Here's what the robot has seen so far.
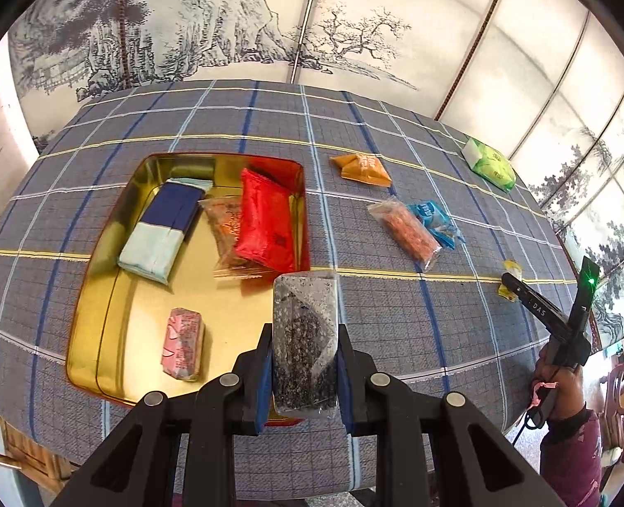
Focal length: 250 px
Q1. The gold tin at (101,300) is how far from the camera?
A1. 6.3 in

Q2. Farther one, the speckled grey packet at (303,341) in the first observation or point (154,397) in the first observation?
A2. the speckled grey packet at (303,341) in the first observation

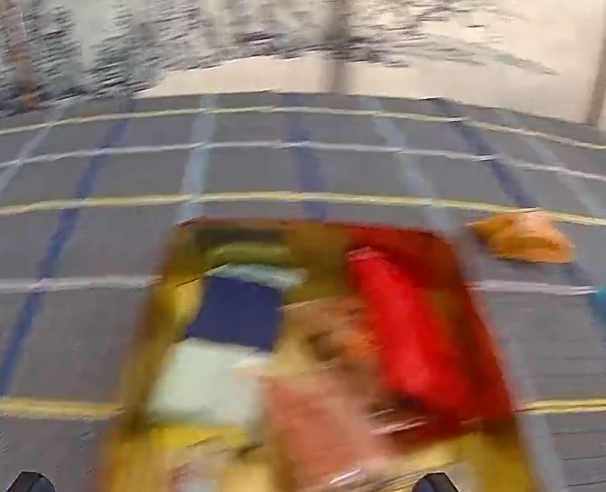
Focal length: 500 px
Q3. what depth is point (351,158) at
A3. 19.7 in

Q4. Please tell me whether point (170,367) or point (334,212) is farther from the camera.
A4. point (334,212)

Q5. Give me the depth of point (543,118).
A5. 27.7 in

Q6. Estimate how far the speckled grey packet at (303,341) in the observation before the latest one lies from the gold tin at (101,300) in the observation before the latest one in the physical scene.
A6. 7.4 in

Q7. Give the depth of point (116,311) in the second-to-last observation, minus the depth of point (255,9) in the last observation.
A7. -20.9 in

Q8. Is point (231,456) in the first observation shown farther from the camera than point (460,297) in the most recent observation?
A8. no

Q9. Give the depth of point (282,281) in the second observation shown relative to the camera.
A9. 12.3 in

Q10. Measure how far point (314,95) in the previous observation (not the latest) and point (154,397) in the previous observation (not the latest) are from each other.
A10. 23.4 in

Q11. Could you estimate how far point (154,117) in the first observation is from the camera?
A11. 13.5 in

